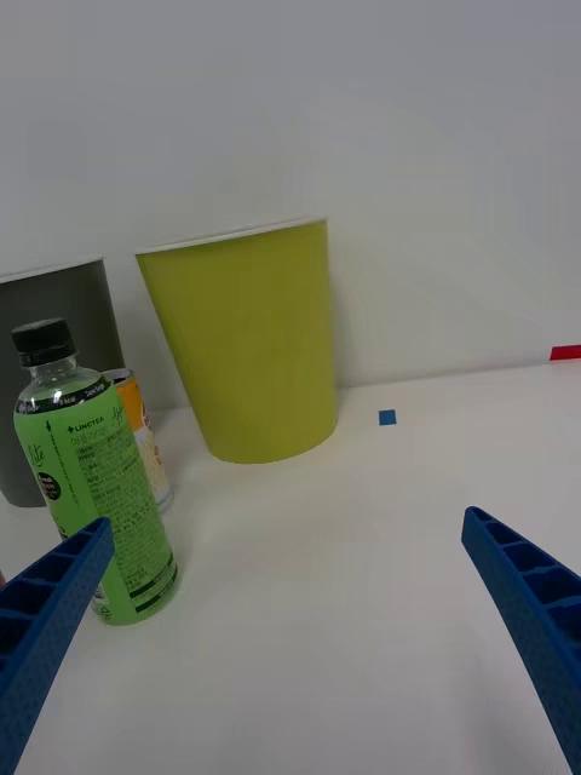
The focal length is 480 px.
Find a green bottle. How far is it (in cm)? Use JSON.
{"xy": [78, 437], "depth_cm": 26.5}
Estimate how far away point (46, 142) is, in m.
0.560
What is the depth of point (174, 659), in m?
0.292
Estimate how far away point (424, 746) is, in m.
0.224
